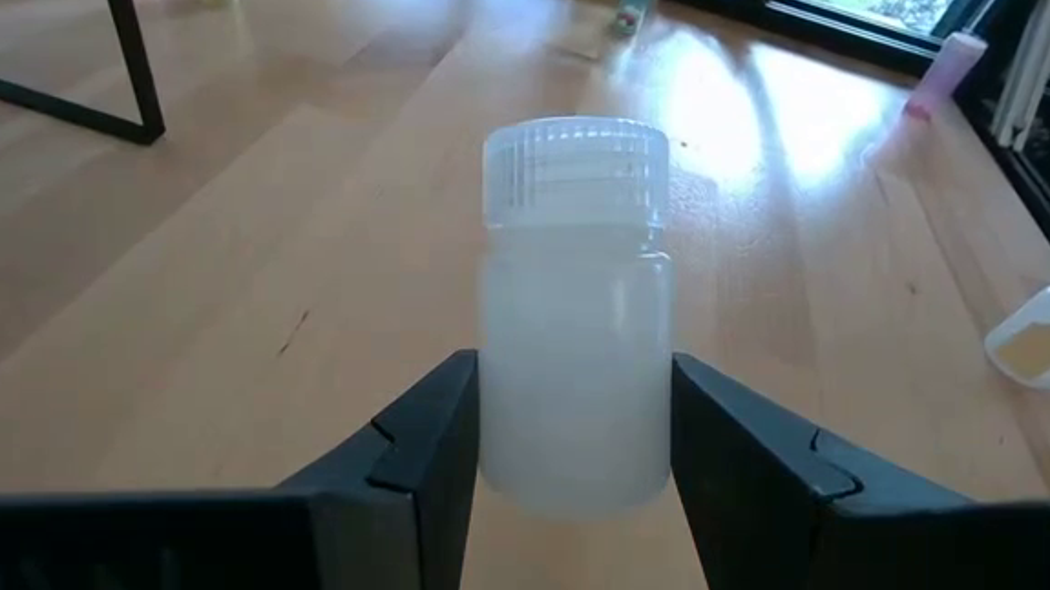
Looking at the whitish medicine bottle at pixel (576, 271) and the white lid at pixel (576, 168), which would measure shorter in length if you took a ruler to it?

white lid

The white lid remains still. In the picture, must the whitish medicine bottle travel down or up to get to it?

up

